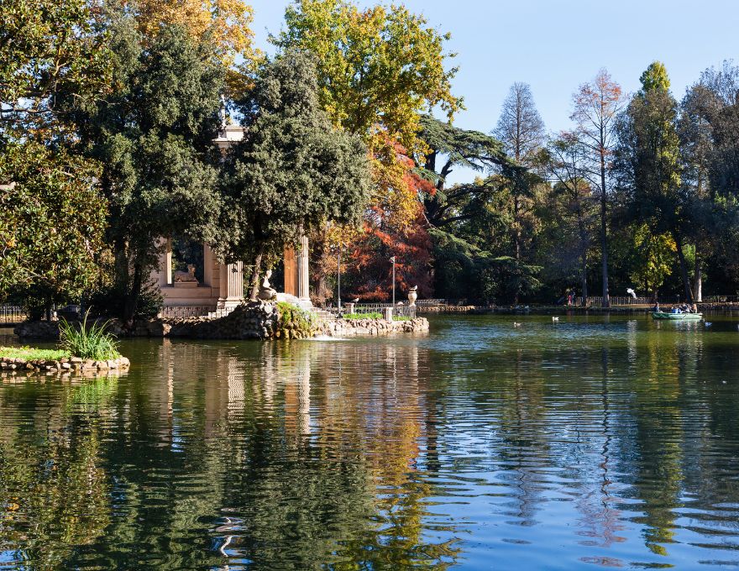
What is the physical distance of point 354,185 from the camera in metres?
36.0

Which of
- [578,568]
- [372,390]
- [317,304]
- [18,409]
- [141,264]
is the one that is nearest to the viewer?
[578,568]

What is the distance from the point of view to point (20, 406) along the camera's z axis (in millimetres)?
14969

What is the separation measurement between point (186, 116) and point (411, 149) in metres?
12.3

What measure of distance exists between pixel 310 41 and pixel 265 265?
34.5 ft

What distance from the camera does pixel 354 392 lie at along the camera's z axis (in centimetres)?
1720

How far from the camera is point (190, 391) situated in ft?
57.4

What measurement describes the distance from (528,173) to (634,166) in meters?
9.28

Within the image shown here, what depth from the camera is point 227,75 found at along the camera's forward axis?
41.9 m

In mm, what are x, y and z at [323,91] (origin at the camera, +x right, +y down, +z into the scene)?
(-2052, -8679, 40719)

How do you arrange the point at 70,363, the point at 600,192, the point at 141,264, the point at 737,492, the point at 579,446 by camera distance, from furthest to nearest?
the point at 600,192
the point at 141,264
the point at 70,363
the point at 579,446
the point at 737,492

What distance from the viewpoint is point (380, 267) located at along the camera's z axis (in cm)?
6900

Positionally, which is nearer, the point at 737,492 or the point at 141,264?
the point at 737,492

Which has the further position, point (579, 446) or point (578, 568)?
point (579, 446)

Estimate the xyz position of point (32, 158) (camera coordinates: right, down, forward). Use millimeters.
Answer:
(-7362, -2778, 19828)

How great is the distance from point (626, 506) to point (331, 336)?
3020 centimetres

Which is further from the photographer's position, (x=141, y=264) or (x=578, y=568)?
(x=141, y=264)

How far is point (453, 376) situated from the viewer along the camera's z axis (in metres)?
20.5

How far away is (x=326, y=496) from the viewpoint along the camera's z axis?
28.2 ft

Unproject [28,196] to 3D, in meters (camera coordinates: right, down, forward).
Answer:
(-7.43, -1.93, 19.77)

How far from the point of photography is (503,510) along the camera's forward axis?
811 cm

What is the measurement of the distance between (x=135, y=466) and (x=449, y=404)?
261 inches

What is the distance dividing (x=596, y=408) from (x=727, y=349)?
51.9ft
